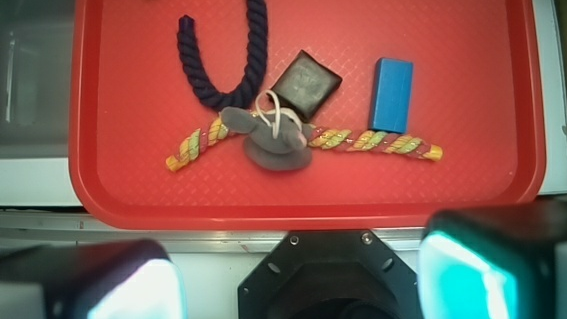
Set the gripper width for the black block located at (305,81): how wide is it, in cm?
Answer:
Looks like 4.1 centimeters.
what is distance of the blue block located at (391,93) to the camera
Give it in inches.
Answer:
10.7 inches from the camera.
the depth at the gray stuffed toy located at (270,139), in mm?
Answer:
It's 240 millimeters away.
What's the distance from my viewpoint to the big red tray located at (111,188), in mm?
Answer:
It's 282 millimeters away.
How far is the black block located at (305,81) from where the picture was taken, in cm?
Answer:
I'd estimate 26.3 centimeters.
